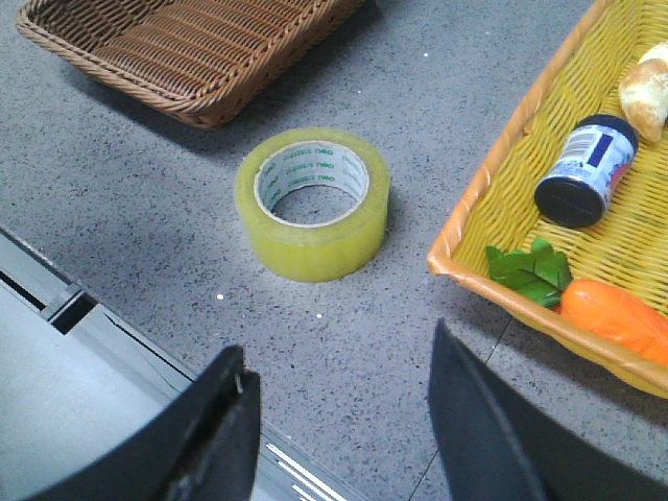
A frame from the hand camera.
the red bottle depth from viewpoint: Red bottle not found.
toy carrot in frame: Yep.
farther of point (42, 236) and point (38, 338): Point (38, 338).
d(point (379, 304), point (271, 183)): 0.12 meters.
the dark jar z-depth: 0.34 meters.
